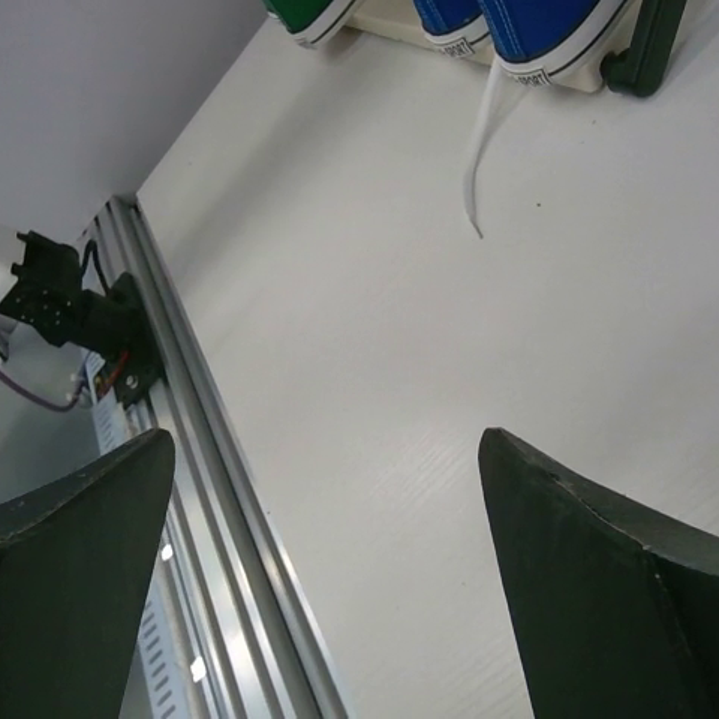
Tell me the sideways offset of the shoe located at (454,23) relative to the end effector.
Right: 8.7 centimetres
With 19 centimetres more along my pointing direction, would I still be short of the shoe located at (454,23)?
Yes
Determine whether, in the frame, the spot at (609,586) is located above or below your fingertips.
Below
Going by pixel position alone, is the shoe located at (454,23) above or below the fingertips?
Above
